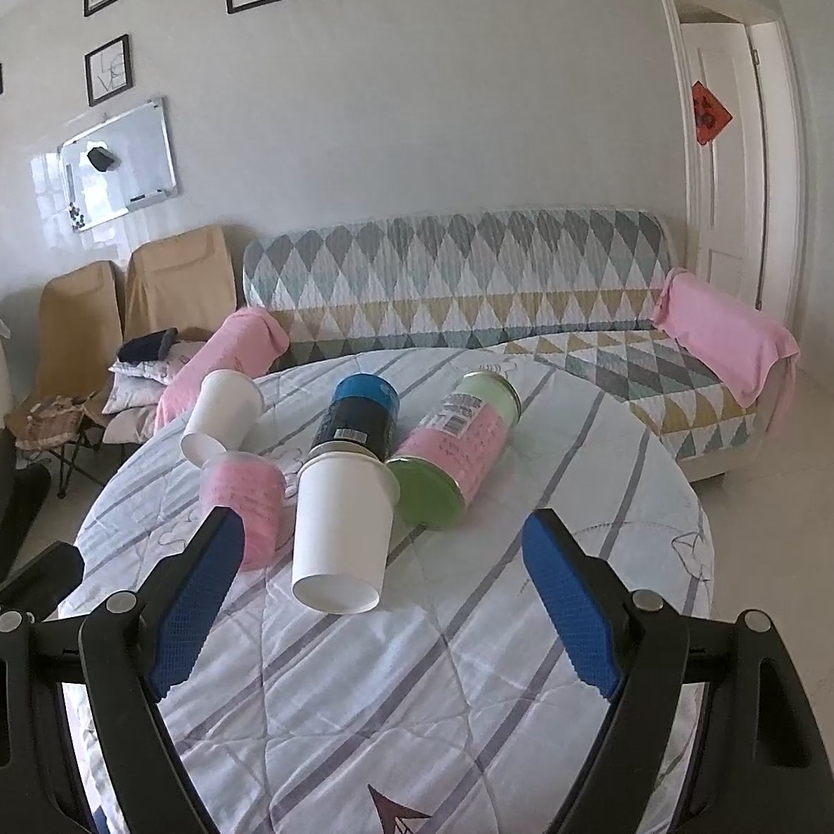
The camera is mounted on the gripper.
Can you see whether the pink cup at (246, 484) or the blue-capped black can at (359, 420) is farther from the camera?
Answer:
the blue-capped black can
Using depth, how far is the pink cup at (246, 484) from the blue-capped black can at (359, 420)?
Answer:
10.0 cm
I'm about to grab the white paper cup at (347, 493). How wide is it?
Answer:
5.6 cm
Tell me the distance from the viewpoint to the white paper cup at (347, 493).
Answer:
26.1 cm
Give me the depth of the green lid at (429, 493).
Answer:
28.2 cm
